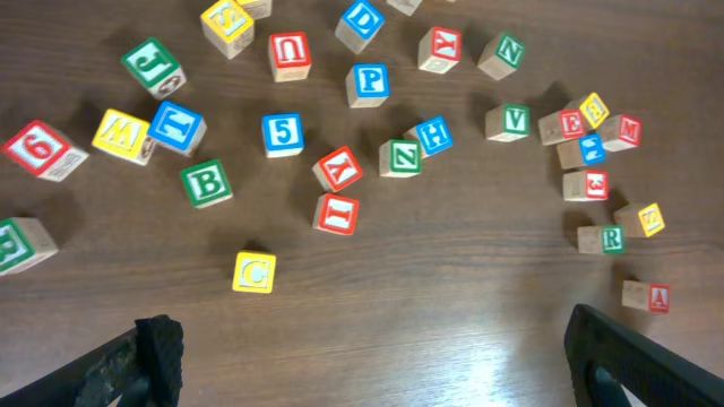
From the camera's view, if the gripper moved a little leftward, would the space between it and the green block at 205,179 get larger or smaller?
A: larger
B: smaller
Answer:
B: smaller
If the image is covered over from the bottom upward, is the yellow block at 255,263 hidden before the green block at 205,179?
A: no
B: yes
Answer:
B: yes
